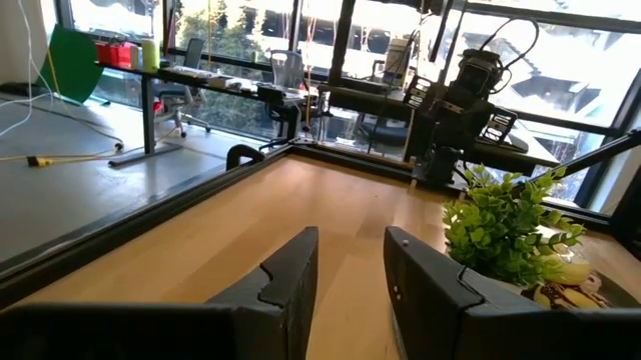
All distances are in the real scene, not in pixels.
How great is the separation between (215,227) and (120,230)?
0.110 meters

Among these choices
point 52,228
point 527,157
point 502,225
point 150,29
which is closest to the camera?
point 502,225

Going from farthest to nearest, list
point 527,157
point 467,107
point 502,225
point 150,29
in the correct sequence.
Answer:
1. point 150,29
2. point 527,157
3. point 467,107
4. point 502,225

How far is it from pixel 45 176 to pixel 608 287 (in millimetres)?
3002

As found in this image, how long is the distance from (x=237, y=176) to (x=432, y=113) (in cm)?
36.3

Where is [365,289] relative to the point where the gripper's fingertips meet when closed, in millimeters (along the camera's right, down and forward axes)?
(37, 100, 255)

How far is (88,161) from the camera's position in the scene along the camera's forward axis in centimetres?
261.5

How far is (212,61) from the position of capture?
2901 millimetres

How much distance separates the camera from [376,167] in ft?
2.652

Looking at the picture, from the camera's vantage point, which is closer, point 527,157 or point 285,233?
point 285,233

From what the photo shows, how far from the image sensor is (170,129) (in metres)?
3.464

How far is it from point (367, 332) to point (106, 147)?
3.213 m

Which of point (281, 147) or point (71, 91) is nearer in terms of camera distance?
point (281, 147)

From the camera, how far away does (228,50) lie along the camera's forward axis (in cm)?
282.9

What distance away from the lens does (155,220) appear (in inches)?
16.30

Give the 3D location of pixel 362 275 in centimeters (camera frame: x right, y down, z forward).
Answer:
(4.6, 11.0, 38.8)

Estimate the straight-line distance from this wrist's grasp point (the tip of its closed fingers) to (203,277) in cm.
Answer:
27.9

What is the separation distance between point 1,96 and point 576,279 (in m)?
5.036

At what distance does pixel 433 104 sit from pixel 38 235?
2.076m

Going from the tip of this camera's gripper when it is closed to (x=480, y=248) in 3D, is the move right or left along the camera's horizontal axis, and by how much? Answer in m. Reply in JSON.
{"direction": "right", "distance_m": 0.136}

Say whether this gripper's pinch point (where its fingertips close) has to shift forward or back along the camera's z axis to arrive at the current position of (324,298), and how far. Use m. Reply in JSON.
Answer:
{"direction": "forward", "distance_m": 0.231}

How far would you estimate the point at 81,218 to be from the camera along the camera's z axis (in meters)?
1.879

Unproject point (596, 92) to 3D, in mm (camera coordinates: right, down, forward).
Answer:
(1727, -580, 2029)

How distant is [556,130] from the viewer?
214.6cm

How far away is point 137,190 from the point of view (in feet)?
7.537

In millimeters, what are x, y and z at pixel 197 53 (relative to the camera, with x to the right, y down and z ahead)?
(-1123, -1167, 2878)

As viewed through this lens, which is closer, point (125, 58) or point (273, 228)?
point (273, 228)
